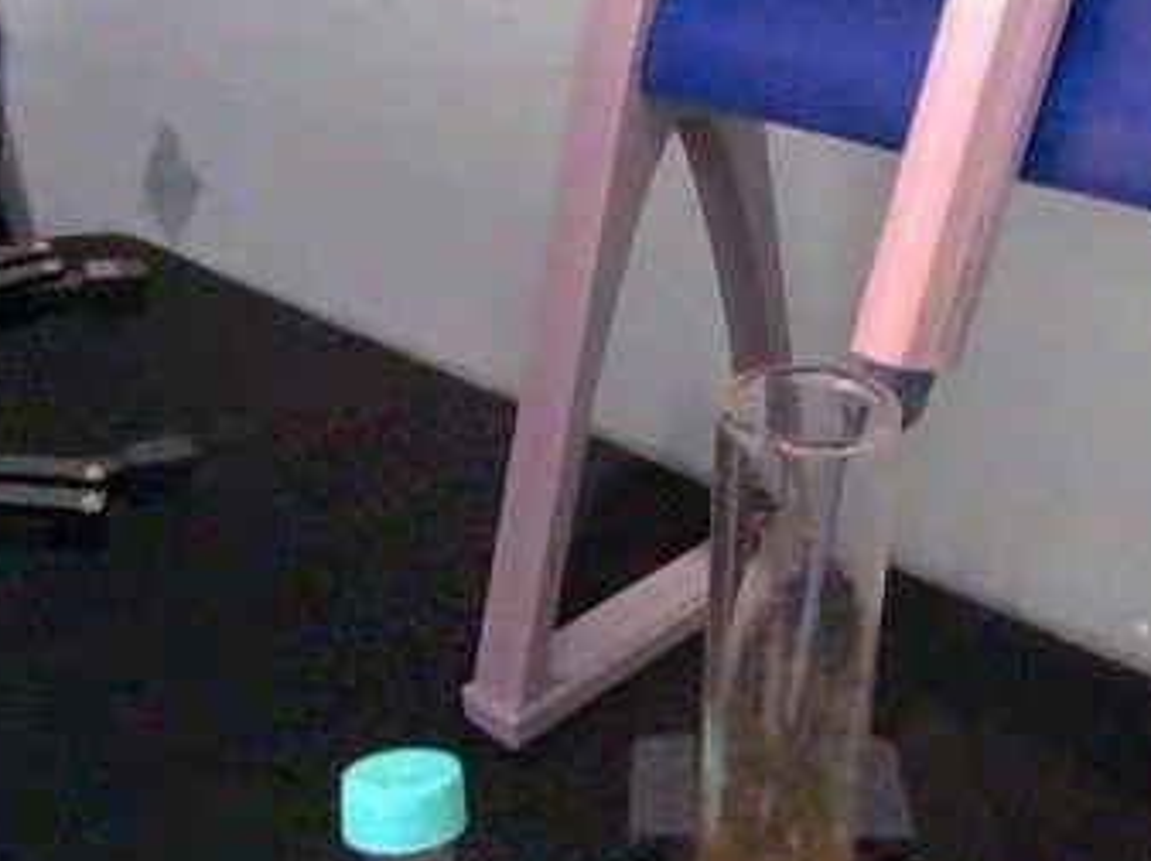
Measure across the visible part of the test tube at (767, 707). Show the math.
Physical size: about 1.6 cm
Endpoints: (706, 701), (869, 718)
Size in pixels = sqrt((869 - 706)^2 + (718 - 701)^2) = 164 px
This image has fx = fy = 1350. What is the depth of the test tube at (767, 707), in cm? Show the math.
Distance = focal length * physical size / size in pixels = 1350 * 1.6 / 164 = 13.2 cm
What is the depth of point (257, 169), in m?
0.755
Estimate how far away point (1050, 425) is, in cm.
47.5
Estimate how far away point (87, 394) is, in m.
0.653
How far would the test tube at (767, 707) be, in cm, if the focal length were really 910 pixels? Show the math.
Distance = focal length * physical size / size in pixels = 910 * 1.6 / 164 = 8.9 cm
